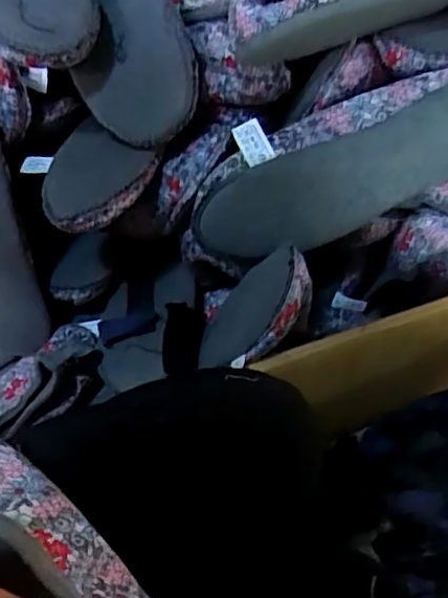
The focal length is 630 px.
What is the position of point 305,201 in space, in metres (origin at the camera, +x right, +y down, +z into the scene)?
(0.059, -0.071, 0.480)

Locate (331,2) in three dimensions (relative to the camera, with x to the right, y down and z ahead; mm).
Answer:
(69, -191, 436)

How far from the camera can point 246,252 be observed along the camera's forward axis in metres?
0.516

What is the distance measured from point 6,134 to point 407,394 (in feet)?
1.652

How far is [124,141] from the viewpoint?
1.589 feet

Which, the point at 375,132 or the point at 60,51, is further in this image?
the point at 375,132

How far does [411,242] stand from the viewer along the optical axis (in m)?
0.548

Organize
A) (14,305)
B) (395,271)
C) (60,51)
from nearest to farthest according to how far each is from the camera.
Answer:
(60,51)
(14,305)
(395,271)

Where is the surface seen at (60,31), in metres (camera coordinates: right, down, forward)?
(-0.103, -0.166, 0.409)

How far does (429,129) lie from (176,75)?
0.183 metres

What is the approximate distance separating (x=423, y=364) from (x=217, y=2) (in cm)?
38.4

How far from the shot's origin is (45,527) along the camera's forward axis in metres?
0.261

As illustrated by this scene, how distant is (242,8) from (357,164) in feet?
0.433

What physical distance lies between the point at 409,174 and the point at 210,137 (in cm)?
15.1

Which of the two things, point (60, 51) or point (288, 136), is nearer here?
point (60, 51)

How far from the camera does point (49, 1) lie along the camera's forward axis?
415 mm

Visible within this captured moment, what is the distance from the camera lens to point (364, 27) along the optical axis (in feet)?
1.612

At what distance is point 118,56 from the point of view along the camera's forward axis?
46.4 cm

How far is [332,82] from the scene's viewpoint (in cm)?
49.0

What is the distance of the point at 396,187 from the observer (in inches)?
19.33

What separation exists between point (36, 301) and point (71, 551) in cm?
32.3

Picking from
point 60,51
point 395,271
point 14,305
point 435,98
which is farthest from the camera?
point 395,271
